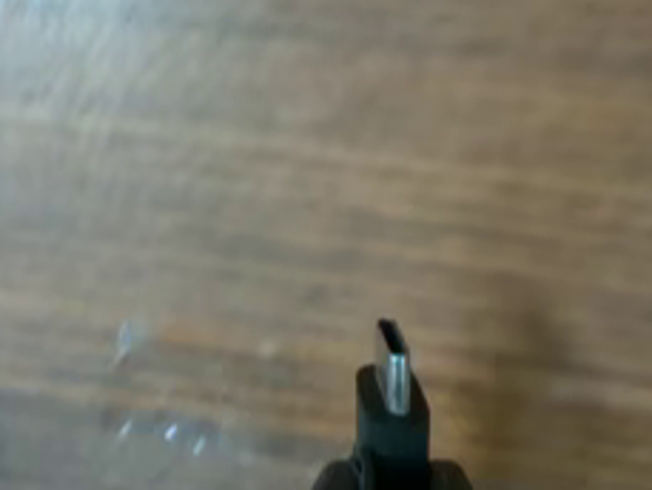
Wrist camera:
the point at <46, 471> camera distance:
138 mm
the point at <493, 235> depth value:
117 mm
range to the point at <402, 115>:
116 mm
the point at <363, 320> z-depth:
124 mm
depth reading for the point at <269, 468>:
131 mm
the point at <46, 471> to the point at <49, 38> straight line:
62 mm
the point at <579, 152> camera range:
113 mm
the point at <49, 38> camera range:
124 mm
